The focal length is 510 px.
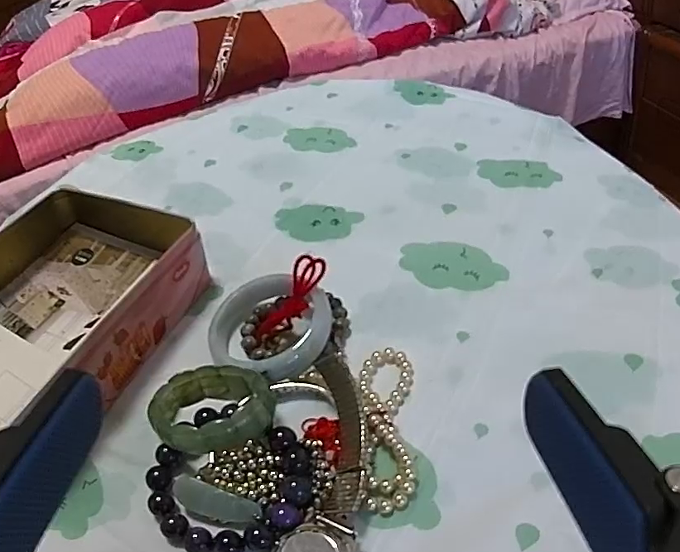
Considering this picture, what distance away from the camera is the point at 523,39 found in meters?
1.103

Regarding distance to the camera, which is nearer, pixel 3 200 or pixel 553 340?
pixel 553 340

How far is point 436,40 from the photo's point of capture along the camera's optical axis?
1.078m

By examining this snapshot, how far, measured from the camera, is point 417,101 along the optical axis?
1.611ft

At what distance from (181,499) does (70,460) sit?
14.1 cm

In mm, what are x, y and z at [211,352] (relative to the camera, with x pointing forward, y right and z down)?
(281, -72, 44)

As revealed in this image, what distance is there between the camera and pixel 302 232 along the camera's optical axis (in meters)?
0.368

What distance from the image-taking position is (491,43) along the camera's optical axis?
1083 millimetres

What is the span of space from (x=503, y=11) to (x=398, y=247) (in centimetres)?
102.5

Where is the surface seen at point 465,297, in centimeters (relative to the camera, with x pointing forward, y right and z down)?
(30.6, 7.7, 1.4)

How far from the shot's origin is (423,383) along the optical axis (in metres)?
0.263

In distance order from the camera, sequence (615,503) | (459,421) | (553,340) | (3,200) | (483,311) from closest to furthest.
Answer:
1. (615,503)
2. (459,421)
3. (553,340)
4. (483,311)
5. (3,200)

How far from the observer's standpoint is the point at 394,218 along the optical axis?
36.7cm

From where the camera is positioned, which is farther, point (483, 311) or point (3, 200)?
point (3, 200)

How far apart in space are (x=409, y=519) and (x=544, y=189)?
269 mm

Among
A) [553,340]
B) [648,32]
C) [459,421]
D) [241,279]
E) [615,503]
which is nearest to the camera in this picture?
[615,503]

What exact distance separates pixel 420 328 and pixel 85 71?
864 mm

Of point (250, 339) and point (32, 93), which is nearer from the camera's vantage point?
point (250, 339)

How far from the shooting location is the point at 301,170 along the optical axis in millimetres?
427

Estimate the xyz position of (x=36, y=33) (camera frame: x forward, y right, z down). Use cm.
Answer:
(132.8, -100.8, -79.3)

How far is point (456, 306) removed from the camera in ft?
0.985

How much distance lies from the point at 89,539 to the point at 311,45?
97.4 cm

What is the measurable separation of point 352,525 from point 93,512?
12.7 centimetres
